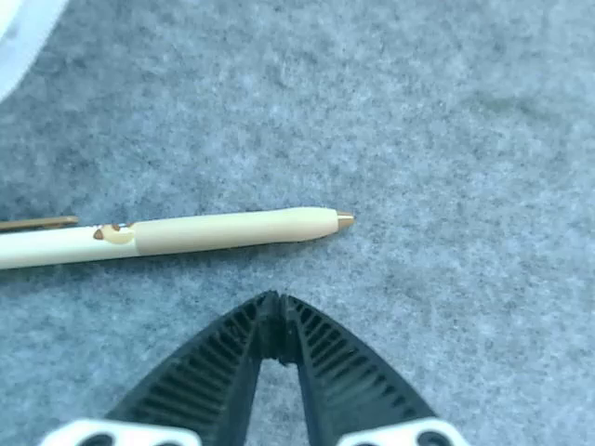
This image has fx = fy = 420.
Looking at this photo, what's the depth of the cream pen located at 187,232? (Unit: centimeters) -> 13.0 centimetres
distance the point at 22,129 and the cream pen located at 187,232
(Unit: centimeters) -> 6.7 centimetres
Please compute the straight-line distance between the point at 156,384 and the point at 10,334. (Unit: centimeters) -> 7.5 centimetres
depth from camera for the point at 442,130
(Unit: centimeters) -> 15.1 centimetres
